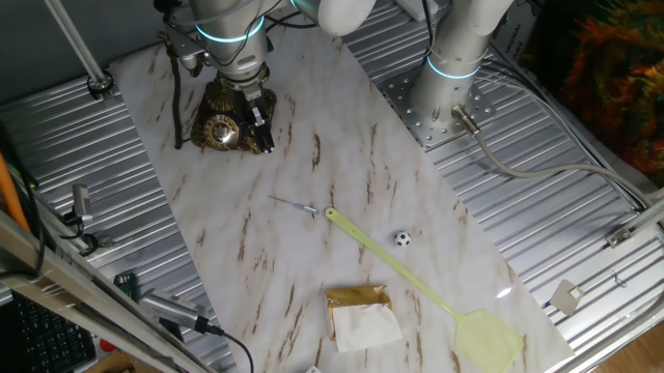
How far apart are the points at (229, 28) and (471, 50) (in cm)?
56.1
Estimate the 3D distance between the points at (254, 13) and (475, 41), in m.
0.519
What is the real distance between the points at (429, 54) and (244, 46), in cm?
53.7
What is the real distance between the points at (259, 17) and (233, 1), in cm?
6.6
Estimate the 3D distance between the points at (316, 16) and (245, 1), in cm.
9.8
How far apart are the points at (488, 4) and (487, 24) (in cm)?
6.6
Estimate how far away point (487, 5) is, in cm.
88.9
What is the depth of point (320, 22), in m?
0.644
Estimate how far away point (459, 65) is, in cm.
105.1
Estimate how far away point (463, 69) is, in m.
1.064
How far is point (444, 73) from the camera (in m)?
1.083
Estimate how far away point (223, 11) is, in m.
0.639
